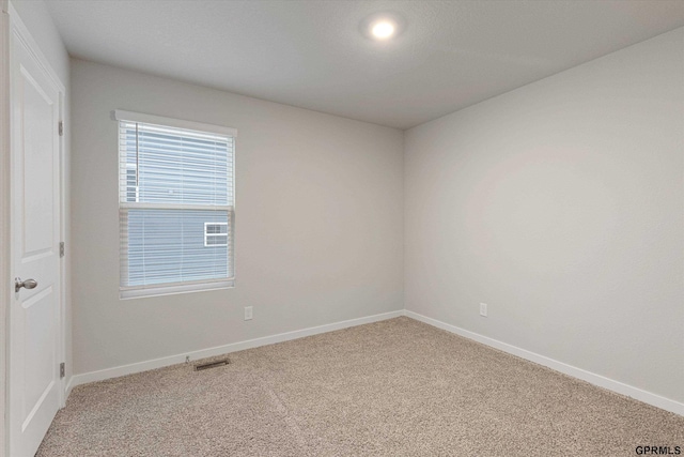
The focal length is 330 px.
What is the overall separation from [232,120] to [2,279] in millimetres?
2213

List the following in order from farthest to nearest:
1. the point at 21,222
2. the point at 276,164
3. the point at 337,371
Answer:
the point at 276,164 → the point at 337,371 → the point at 21,222

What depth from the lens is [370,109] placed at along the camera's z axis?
3611mm

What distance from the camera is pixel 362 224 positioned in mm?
4062

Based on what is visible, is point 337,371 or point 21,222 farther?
point 337,371

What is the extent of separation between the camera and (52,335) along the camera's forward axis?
6.64ft

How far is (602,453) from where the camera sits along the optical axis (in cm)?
175

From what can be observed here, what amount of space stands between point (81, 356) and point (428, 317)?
3.44 meters

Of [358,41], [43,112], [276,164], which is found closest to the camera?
[43,112]

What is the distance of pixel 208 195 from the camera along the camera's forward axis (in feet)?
10.1

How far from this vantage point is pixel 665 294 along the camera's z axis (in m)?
2.19

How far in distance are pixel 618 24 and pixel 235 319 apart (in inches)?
146

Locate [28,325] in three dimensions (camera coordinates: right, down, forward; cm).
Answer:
(-159, 49, 165)

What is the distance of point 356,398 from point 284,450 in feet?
2.22

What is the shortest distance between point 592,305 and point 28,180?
3751 millimetres

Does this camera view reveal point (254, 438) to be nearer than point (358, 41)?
Yes

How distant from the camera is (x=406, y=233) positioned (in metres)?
4.38

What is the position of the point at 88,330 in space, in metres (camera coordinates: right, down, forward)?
(-1.99, 0.80, 2.56)

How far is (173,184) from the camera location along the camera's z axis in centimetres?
290

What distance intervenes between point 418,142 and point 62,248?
3.68m

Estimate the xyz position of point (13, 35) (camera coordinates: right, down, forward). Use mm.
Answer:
(-1440, -843, 1431)

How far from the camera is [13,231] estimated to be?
145 centimetres
